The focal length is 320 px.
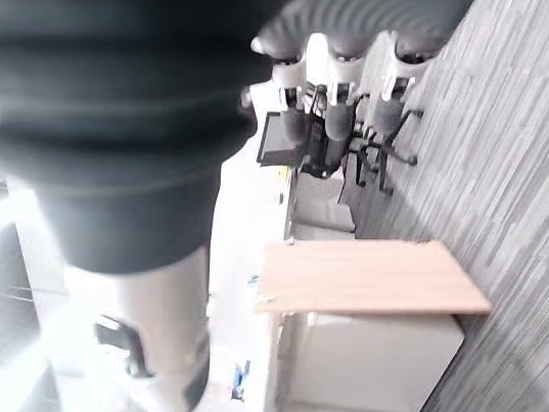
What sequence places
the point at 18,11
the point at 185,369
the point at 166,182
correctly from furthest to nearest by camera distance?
the point at 185,369, the point at 166,182, the point at 18,11

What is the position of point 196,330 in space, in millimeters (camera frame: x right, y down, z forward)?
(-23, 37, 94)

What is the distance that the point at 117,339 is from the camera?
8.3 cm

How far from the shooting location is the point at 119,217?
6.6 centimetres

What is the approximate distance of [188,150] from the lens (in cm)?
6.2

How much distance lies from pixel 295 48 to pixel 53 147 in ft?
0.236

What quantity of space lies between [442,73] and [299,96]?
1.263 m

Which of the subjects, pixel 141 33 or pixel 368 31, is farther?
pixel 368 31

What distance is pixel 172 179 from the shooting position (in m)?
0.063

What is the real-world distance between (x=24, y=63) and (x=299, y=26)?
6.1 centimetres

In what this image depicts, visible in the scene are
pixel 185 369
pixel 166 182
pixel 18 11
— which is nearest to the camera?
pixel 18 11

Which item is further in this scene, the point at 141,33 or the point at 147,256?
the point at 147,256

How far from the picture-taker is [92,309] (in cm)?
8.2

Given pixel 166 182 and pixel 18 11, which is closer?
pixel 18 11

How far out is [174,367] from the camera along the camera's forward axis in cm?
9.3

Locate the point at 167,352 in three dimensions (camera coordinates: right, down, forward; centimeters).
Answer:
(-3.0, 4.1, 8.9)

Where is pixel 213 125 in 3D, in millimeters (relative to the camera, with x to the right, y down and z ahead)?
(-12, -15, 63)

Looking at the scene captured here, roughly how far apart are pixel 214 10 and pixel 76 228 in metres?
0.049

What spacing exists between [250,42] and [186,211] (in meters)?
0.036

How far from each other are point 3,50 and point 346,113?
5.87 inches

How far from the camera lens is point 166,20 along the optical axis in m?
0.048

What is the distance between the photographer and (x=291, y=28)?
0.281 ft

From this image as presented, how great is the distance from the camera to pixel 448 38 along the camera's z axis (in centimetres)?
9.1
